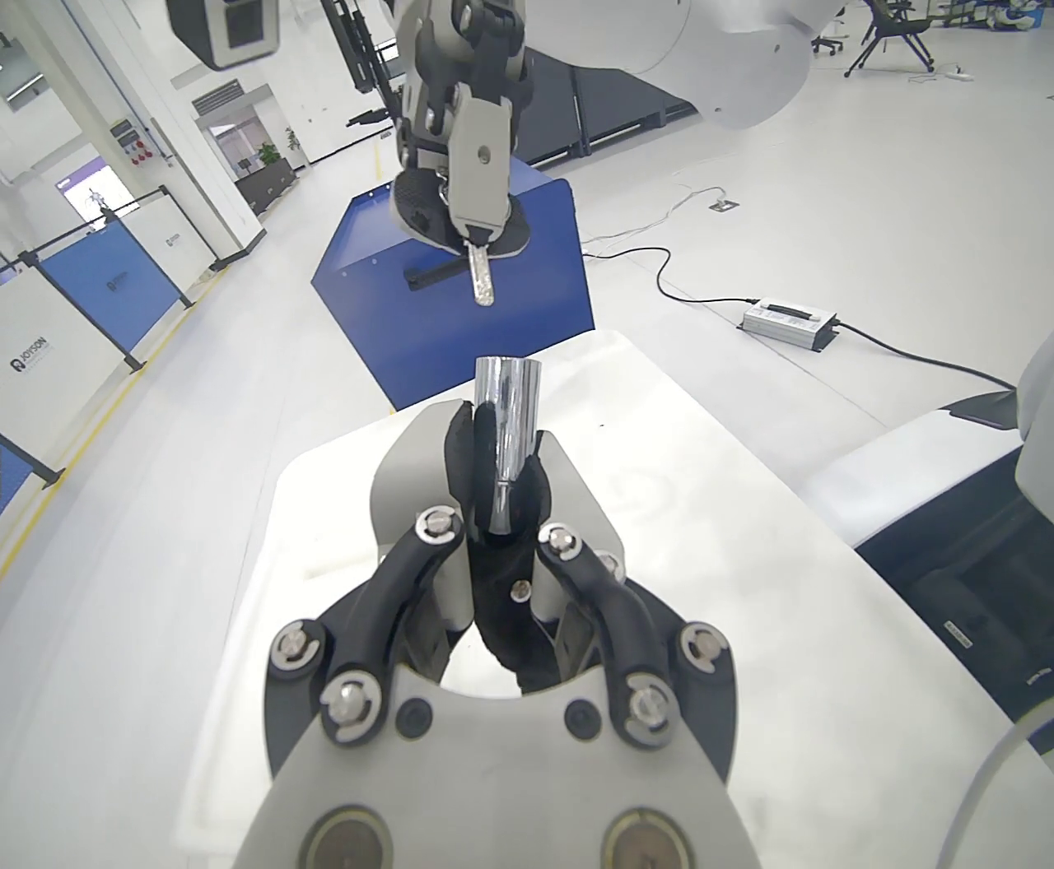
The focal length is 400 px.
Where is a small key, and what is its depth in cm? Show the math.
Position in the image: (478, 254)
Edge pixels: (476, 246), (486, 305)
Span in the image = √((486 - 476)² + (305 - 246)²) = 60 px
Real span ≈ 2.3 cm
Depth = focal length · real span / span in the image = 400 · 2.3 / 60 = 15.3 cm
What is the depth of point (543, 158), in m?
3.726
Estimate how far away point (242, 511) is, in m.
1.594
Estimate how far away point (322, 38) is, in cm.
489.1
